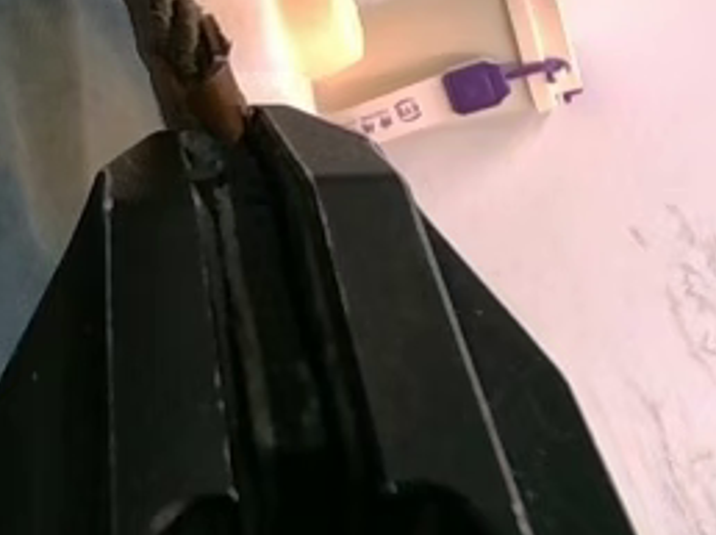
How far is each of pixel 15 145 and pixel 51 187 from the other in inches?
1.04

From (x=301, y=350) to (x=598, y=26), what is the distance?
2.048 feet

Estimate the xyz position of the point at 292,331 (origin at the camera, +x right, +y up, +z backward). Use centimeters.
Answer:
(-0.4, -0.4, -7.0)

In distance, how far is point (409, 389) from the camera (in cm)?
6.4

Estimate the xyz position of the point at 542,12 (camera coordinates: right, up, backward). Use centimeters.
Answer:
(9.7, 13.6, -59.3)

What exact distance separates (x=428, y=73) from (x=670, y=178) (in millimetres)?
152

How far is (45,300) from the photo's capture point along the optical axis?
0.07 meters

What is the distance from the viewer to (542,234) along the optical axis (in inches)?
25.40

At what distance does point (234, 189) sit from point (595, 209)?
58.2 cm

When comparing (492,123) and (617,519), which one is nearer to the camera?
(617,519)

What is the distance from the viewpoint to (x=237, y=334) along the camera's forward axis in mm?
68

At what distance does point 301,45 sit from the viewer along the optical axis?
1.821ft

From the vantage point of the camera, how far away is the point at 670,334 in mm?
632

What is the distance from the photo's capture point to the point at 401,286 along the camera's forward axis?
6.9 centimetres

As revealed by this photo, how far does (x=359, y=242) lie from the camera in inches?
2.80

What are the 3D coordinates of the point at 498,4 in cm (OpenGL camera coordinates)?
(7.5, 14.2, -59.3)

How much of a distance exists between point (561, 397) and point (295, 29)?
0.51 m

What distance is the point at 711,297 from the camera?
63.3 centimetres

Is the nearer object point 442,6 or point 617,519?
point 617,519
